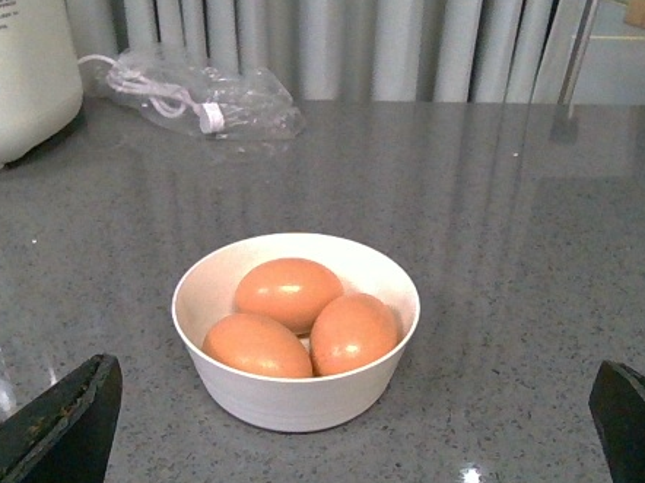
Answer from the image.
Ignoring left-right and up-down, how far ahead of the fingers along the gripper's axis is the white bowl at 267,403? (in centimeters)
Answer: 10.5cm
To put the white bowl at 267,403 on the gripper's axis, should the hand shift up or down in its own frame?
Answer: down
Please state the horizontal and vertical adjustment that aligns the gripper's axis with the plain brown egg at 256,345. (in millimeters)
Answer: left: 28mm, then down: 98mm
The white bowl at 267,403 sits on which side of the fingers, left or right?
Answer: left
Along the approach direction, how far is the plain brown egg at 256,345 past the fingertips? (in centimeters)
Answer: 12.6cm
